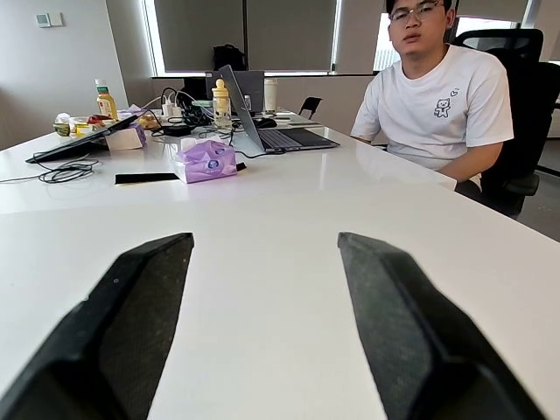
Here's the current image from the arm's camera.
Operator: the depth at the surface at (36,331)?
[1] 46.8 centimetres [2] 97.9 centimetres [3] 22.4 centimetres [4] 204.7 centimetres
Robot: 3
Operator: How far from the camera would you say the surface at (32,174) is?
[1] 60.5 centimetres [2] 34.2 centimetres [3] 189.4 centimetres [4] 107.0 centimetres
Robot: 1
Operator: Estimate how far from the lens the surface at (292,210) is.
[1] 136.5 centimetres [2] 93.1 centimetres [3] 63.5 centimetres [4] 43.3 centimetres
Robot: 4
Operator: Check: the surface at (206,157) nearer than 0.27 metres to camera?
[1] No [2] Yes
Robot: 1
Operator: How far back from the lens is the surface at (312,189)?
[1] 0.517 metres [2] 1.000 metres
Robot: 1
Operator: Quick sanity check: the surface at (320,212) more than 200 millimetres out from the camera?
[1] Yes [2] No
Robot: 1
